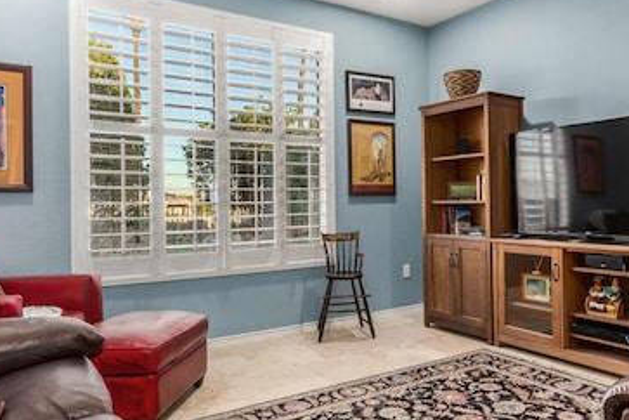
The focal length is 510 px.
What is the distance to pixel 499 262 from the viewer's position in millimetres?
3766

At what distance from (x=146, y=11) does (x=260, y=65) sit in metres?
0.90

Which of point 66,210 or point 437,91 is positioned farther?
point 437,91

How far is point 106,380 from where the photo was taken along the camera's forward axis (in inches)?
99.7

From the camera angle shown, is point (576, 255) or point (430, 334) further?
point (430, 334)

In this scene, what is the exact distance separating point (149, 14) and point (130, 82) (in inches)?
20.4

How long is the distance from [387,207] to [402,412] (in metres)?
2.49

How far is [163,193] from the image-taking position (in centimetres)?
385

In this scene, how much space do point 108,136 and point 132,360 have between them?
1773 mm

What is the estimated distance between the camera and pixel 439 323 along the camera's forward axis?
4.38 metres

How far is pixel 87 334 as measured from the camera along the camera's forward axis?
2.01 m

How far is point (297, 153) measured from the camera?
438cm

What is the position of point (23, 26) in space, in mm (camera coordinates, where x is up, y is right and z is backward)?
(1166, -1832, -3466)

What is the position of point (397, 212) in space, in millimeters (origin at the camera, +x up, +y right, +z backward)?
(-23, 825, -4942)

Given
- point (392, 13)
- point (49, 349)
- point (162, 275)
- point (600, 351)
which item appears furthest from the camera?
point (392, 13)

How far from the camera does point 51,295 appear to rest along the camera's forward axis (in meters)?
3.15

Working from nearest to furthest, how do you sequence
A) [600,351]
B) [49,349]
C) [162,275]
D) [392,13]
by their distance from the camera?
[49,349] → [600,351] → [162,275] → [392,13]

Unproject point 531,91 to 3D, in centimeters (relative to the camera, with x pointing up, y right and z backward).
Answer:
(99, 181, -410)

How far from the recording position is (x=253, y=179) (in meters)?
4.16

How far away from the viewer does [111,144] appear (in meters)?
3.69

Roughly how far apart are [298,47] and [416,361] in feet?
8.89

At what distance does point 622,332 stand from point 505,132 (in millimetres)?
1700

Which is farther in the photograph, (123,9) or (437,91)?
(437,91)
